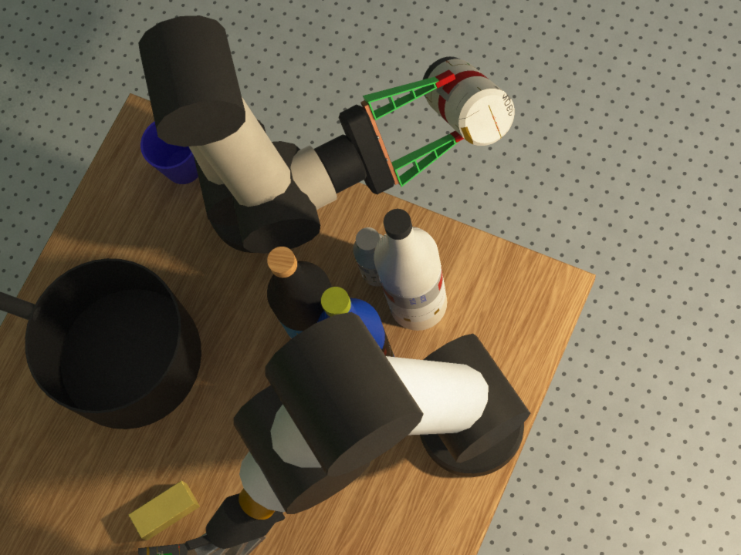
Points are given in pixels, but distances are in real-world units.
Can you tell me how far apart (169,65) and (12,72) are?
4.478 ft

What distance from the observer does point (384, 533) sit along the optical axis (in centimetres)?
151.3

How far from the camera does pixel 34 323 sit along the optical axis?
1542 mm

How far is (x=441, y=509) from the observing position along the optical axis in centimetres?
151.4

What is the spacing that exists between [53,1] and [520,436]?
1.560m

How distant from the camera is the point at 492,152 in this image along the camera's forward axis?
7.665 ft

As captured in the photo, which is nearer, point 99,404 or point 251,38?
point 99,404

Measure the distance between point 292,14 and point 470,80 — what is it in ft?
3.552

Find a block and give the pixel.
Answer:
(164,510)

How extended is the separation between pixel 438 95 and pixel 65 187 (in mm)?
1138

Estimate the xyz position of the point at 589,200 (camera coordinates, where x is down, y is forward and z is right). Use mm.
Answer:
(-144, 2283, 410)

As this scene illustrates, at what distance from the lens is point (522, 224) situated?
7.492 ft

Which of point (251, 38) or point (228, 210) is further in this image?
point (251, 38)

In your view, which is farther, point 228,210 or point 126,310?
point 126,310

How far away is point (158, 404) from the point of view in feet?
5.042

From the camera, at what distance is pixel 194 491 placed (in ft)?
5.107

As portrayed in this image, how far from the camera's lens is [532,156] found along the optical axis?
2.324 metres

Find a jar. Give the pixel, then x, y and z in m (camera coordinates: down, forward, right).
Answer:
[470, 102], at (-0.208, 1.450, 0.119)

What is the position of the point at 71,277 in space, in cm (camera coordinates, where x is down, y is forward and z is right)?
(0.0, 155.9, -38.2)
